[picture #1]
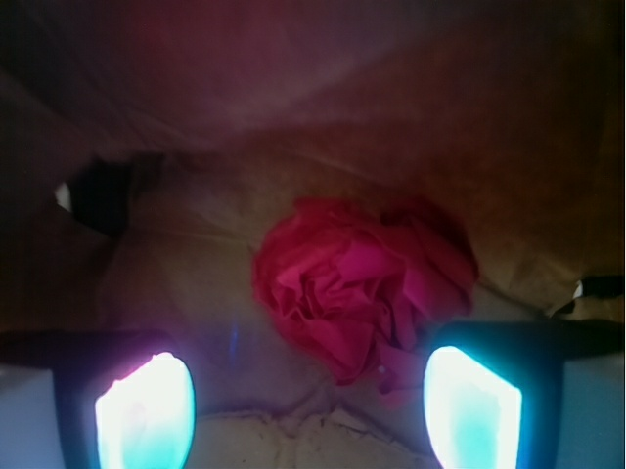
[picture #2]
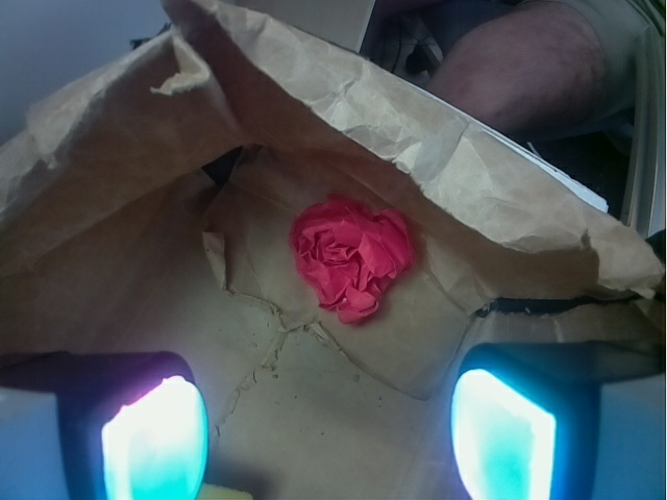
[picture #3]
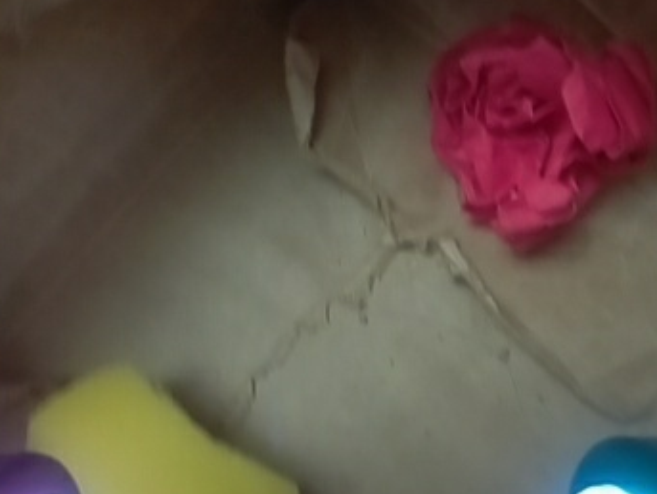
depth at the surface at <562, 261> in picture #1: 10.1 centimeters
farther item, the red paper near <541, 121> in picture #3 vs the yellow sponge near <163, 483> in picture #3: the red paper
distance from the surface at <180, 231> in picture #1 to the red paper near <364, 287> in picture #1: 6.8 centimeters
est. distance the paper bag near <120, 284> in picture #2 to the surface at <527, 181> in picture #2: 18.3 centimeters
